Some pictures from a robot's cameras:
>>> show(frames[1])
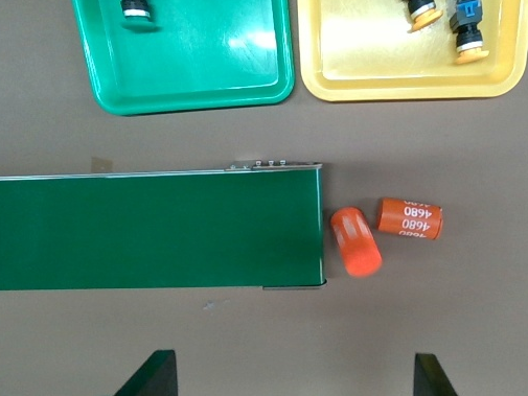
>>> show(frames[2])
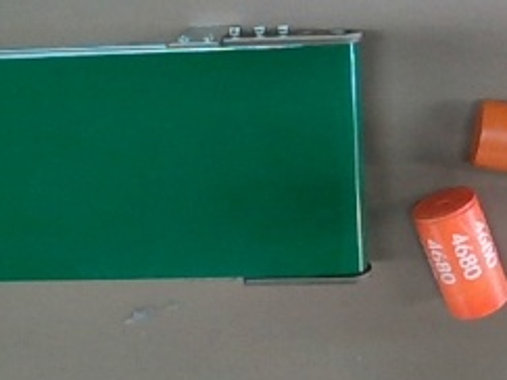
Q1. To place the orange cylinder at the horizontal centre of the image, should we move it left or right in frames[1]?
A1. left

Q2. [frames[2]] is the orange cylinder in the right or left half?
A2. right

